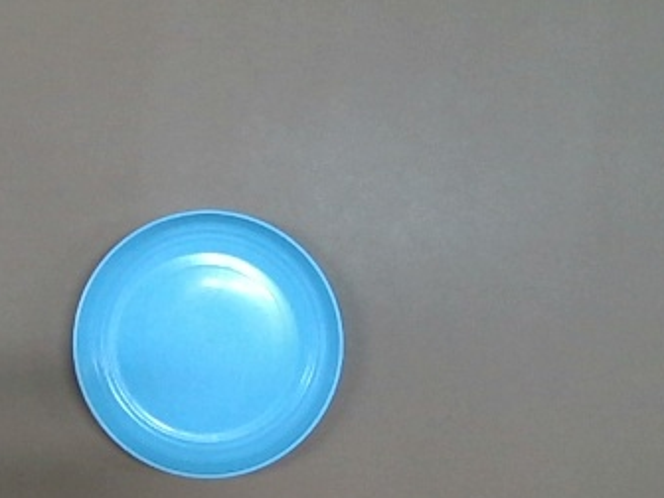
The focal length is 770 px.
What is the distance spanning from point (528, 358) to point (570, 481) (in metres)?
0.103

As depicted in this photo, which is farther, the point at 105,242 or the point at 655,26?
the point at 655,26

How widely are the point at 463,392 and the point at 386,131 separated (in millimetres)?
206

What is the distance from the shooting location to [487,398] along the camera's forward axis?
0.601 m

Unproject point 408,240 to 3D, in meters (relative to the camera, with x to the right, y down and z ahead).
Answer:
(0.055, -0.005, 0.596)

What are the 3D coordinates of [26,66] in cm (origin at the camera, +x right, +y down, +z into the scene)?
(-22.6, -13.6, 55.8)

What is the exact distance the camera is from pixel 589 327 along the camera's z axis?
0.613m

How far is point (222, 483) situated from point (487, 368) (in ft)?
0.726

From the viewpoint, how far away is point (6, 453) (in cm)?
54.6

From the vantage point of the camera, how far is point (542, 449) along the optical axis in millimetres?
606

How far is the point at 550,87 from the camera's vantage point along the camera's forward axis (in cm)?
61.4

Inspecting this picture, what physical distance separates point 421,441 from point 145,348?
22.4 cm

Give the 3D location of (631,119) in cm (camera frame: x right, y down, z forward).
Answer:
(22.1, -9.4, 62.2)

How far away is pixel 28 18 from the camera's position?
22.02 inches

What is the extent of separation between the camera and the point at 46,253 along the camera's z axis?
55.5 cm

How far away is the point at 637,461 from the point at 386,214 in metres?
0.275

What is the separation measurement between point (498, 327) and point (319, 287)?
14.5cm

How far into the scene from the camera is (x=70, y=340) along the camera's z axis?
0.556 meters

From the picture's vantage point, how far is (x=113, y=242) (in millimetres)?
563

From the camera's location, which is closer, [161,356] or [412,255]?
[161,356]
